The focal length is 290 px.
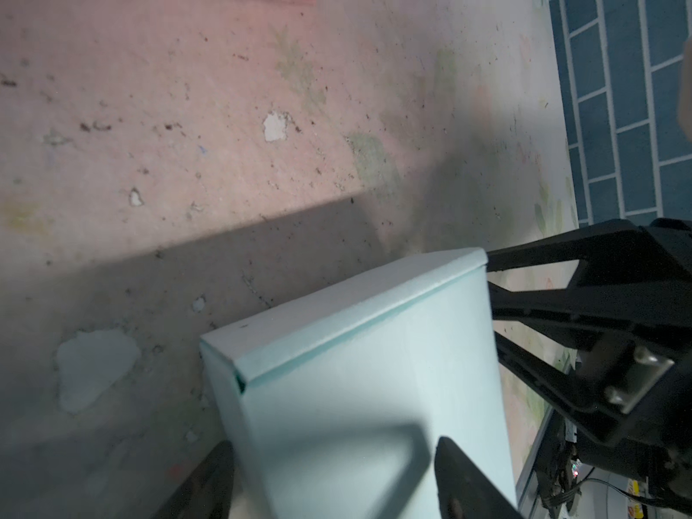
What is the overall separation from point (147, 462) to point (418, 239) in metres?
0.17

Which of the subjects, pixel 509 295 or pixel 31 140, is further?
pixel 509 295

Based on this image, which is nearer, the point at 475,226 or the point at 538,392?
the point at 538,392

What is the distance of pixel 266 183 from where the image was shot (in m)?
0.12

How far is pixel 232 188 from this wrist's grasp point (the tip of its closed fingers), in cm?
9.4

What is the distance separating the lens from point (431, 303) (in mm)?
101

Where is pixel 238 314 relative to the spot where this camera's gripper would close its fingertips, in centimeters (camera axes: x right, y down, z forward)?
(-3.5, -3.9, 1.7)

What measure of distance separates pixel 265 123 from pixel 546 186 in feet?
1.33

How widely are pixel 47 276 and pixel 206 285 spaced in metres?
0.04

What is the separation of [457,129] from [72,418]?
26.8cm

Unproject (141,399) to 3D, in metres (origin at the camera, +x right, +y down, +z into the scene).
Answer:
(-0.062, 0.040, 0.083)

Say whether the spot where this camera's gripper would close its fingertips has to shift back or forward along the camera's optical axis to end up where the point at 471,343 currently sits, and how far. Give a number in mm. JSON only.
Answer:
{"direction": "forward", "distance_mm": 23}

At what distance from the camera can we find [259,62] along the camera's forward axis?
0.12 meters

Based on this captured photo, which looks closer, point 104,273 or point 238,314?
point 104,273

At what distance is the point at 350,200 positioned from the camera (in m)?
0.15

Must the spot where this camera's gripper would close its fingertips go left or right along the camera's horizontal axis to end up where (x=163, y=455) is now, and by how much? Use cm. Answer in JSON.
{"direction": "left", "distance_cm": 5.2}

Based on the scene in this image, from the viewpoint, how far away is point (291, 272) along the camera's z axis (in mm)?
124

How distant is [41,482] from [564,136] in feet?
2.08

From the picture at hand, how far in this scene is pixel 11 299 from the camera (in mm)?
68

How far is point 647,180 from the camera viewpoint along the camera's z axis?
496 mm

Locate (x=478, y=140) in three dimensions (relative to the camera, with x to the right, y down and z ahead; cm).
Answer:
(11.3, -9.4, 26.5)

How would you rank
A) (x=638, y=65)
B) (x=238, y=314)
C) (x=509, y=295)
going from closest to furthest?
(x=238, y=314), (x=509, y=295), (x=638, y=65)

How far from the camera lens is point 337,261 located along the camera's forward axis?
0.465 ft

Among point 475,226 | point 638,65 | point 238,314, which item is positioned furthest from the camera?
point 638,65

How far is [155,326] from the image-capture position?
0.09 meters

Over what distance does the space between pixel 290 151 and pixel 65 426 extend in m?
0.12

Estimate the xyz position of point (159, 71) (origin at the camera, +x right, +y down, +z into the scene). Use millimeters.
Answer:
(-62, -58, 99)
